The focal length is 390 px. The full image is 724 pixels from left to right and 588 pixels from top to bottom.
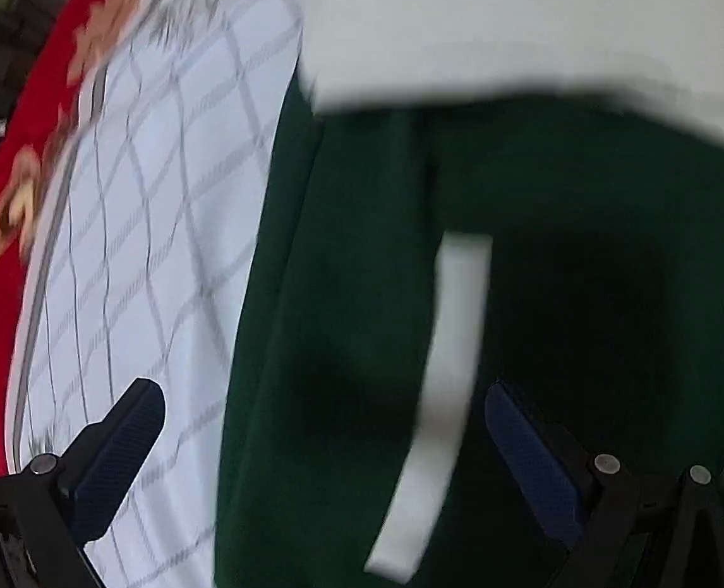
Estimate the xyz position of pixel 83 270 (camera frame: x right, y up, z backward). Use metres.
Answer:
(-0.258, 0.018, -0.297)

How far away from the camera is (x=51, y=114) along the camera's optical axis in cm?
37.6

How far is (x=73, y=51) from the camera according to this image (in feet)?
1.273

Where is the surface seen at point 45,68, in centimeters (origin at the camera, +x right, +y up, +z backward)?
(-52.8, 37.6, -41.1)

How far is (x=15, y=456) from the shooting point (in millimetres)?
338

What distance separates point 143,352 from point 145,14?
40.6 cm

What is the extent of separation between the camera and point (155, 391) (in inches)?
3.97

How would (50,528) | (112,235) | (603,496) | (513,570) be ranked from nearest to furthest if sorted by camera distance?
(50,528), (603,496), (513,570), (112,235)

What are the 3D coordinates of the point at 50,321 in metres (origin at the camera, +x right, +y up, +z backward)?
(-0.327, -0.037, -0.316)

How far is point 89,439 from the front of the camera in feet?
0.233

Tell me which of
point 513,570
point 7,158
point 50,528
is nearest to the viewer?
point 50,528

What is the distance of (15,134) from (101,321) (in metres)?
0.467

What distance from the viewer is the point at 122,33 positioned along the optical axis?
1.123 feet

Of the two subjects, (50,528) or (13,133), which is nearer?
(50,528)

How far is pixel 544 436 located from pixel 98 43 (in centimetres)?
61.6

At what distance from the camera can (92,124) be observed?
327mm

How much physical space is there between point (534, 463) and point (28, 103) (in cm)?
76.2

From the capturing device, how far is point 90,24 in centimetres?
38.3

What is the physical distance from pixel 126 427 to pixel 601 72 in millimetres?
269

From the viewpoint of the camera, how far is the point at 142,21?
33.0 cm

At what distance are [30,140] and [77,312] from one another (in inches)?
13.58

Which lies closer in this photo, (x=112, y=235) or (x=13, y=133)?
(x=112, y=235)

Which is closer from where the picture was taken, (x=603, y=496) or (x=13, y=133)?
(x=603, y=496)
